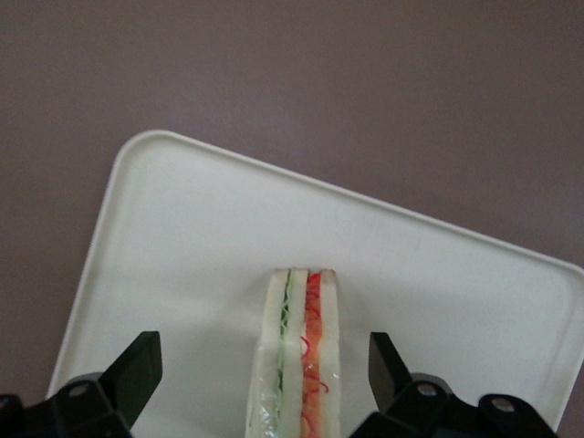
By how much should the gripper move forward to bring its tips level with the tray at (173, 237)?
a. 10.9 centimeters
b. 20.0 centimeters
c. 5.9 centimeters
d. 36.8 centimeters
a. 10.9 centimeters
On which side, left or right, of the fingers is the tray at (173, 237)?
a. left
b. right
a. left
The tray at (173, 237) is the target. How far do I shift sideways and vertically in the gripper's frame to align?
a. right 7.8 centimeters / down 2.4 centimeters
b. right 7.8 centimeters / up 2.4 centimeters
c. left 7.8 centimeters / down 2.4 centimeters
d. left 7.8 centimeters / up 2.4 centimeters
d. left 7.8 centimeters / up 2.4 centimeters
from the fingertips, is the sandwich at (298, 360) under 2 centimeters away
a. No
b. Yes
a. No
